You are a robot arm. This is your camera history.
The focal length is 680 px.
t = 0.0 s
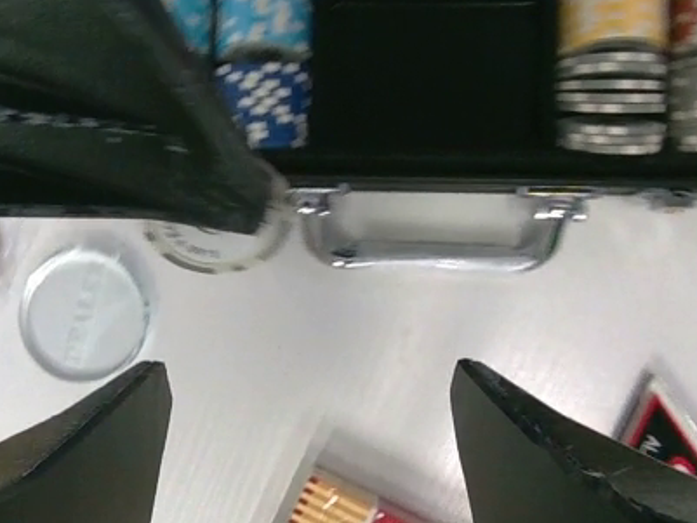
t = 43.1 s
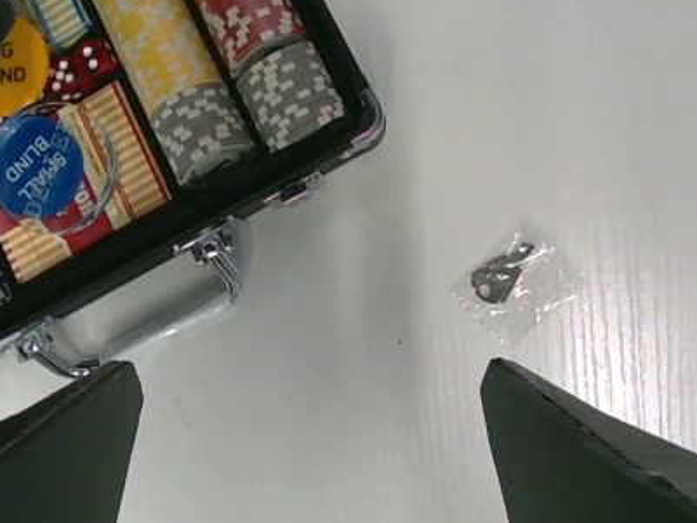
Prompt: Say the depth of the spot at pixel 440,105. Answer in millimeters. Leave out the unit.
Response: 328

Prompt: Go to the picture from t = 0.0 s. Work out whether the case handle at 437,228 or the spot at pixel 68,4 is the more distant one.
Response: case handle at 437,228

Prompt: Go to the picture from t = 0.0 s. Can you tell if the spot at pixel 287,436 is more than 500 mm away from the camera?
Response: no

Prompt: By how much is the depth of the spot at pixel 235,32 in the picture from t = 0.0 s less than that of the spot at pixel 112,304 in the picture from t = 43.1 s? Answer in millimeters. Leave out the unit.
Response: 65

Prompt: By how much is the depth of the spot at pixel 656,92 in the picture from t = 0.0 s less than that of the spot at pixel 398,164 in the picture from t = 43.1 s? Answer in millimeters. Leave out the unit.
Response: 55

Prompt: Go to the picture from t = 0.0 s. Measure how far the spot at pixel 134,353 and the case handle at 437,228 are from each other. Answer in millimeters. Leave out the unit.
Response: 154

